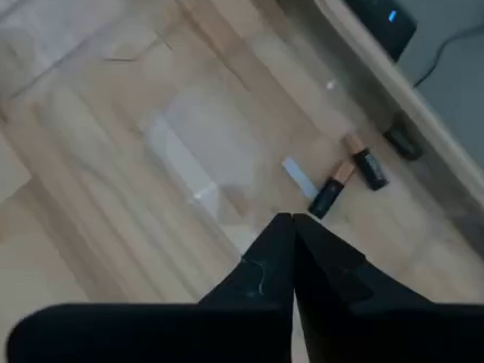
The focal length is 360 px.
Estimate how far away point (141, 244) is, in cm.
29.6
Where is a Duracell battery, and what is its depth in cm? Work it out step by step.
Pixel: (364, 159)
Edge pixels: (349, 133), (381, 187)
Apparent size = √((381 - 349)² + (187 - 133)²) = 63 px
Real size ≈ 5.0 cm
Distance = focal length · real size / apparent size = 360 · 5.0 / 63 = 28.6 cm
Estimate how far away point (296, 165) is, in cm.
29.1
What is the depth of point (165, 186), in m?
0.297
